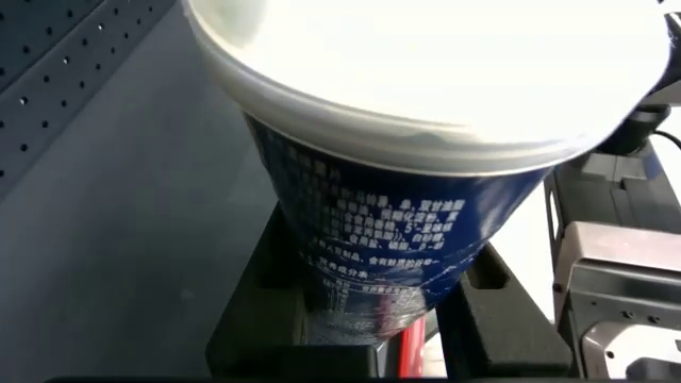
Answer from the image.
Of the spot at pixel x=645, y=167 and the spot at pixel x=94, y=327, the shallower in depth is the spot at pixel x=94, y=327.
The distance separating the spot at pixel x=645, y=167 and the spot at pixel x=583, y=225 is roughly 13 centimeters.
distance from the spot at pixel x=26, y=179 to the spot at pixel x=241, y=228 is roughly 16 centimeters
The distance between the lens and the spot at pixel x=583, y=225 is 40 centimeters.
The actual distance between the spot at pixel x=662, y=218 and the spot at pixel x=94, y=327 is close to 57 centimeters.
